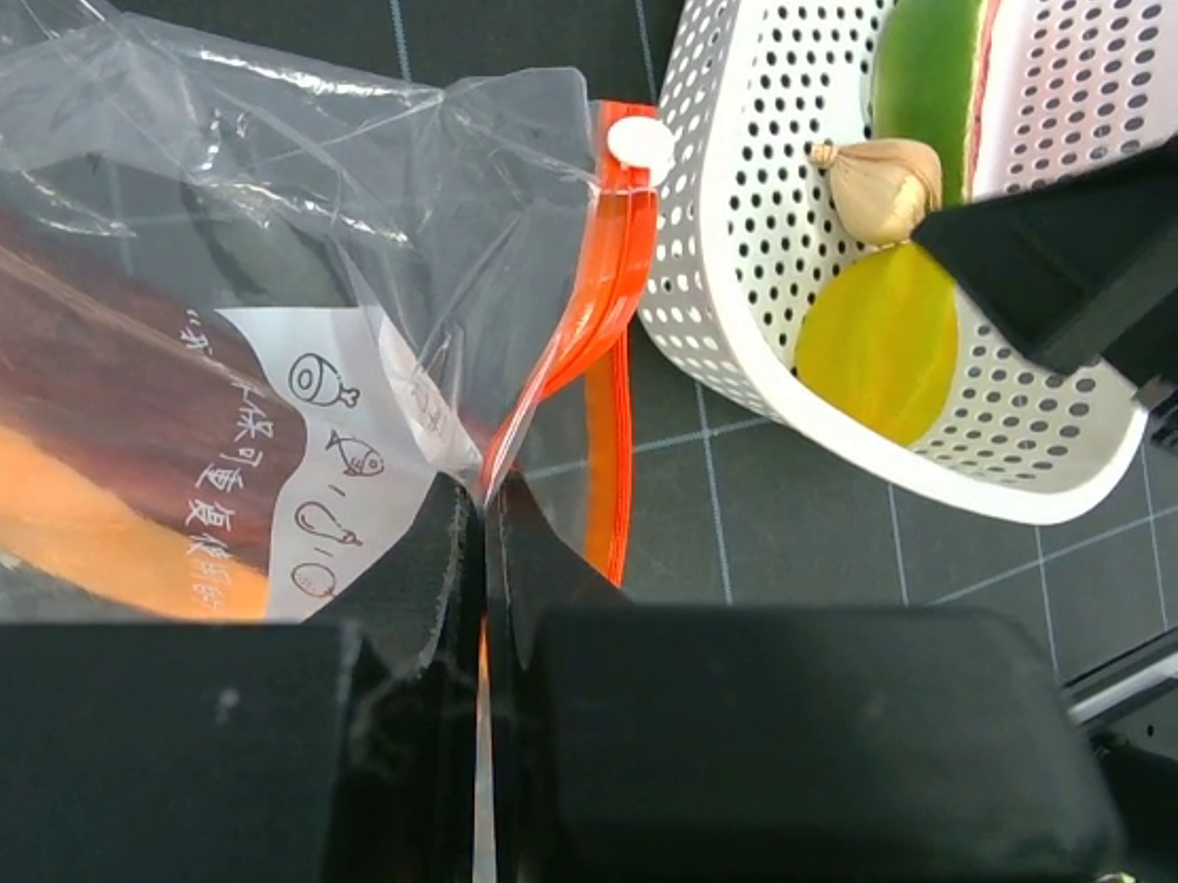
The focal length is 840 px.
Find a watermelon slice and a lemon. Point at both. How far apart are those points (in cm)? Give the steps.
Watermelon slice: pixel (931, 68), depth ≈ 37.0 cm
Lemon: pixel (878, 329), depth ≈ 34.7 cm
Offset across the image ≈ 12.4 cm
Depth offset = 37.0 - 34.7 = 2.3 cm
Straight-line distance = √(offset across the image² + depth offset²) = √(12.4² + 2.3²) = 12.6 cm
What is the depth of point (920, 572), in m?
0.40
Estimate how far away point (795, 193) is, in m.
0.38
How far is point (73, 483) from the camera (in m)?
0.24
